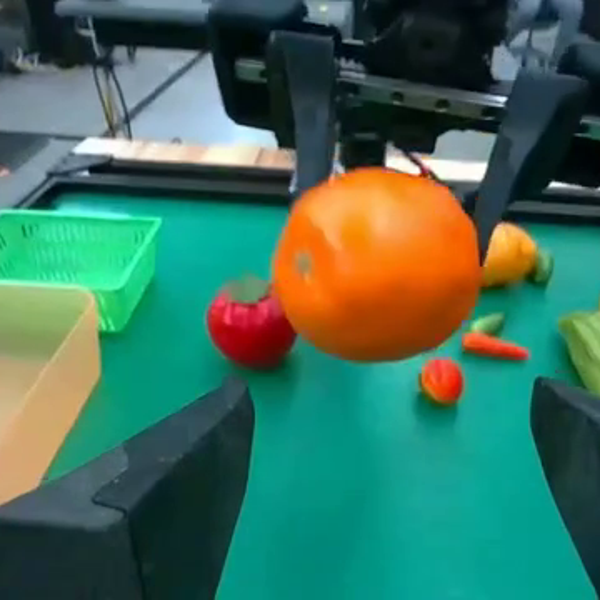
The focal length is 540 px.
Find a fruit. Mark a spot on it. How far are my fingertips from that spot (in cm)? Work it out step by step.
Where the fingertips would meet: at (396, 399), depth ~ 11.0 cm
Fruit: at (375, 265), depth ~ 16.3 cm
Forward = object depth - fingertip depth = 16.3 - 11.0 = 5.3 cm
Right of the fingertips ~ -0.1 cm
Down from the fingertips ~ -3.1 cm
Straight-line distance = sqrt(forward**2 + right**2 + down**2) = sqrt(5.3**2 + (-0.1)**2 + (-3.1)**2) = 6.1 cm
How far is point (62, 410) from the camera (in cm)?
35.1
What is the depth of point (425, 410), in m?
0.401
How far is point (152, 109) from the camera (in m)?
3.146
